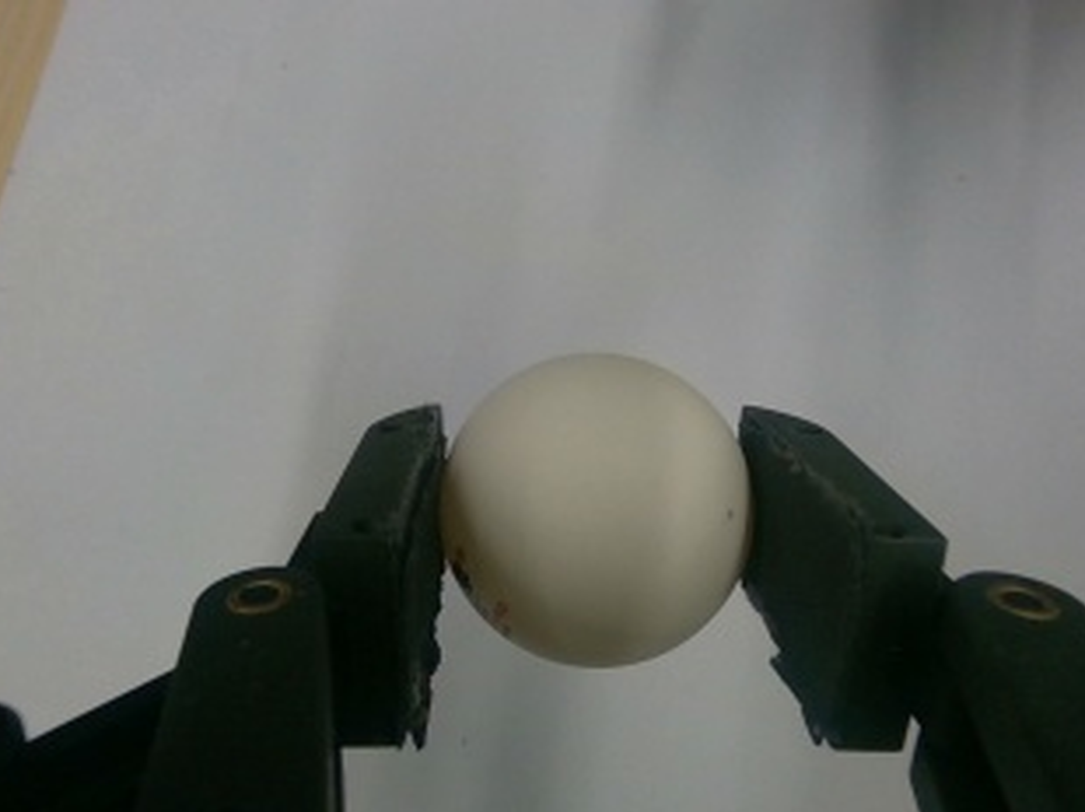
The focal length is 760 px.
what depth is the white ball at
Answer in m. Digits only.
0.077
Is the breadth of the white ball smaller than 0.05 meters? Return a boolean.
true
